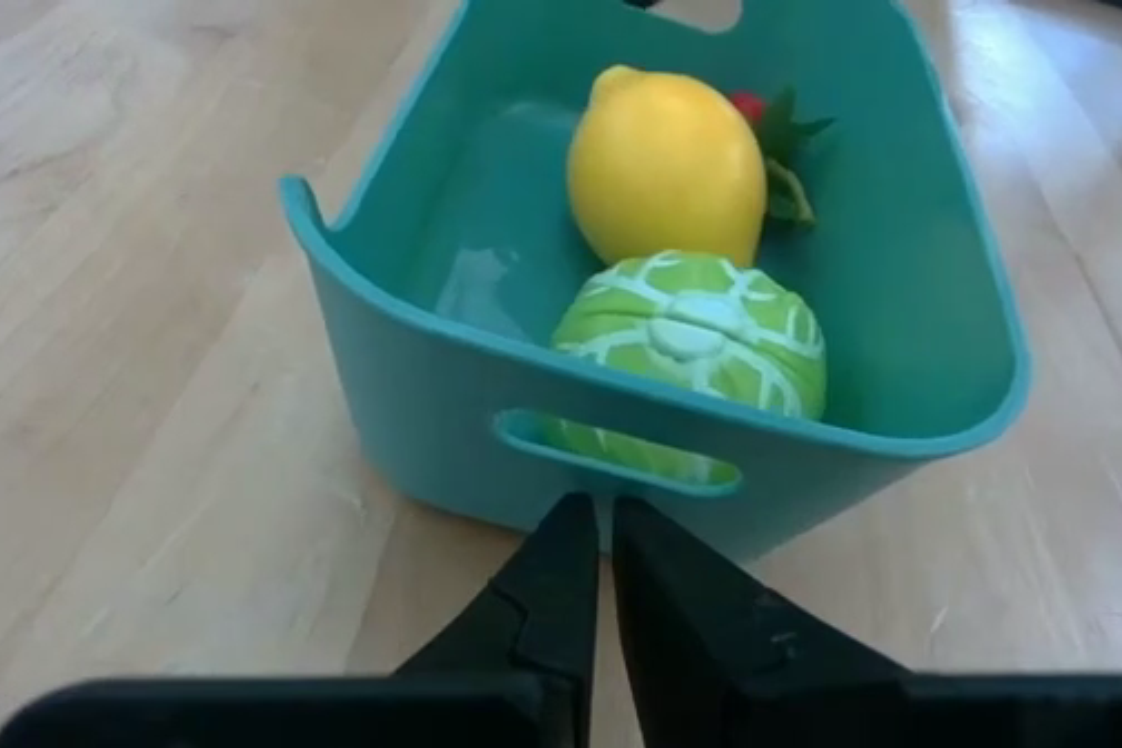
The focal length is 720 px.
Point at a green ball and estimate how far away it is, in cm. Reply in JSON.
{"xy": [684, 321], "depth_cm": 11.6}
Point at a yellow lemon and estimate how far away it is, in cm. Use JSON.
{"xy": [664, 152], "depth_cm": 14.9}
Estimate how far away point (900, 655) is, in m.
0.134
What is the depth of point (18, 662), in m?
0.104
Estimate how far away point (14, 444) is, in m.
0.124
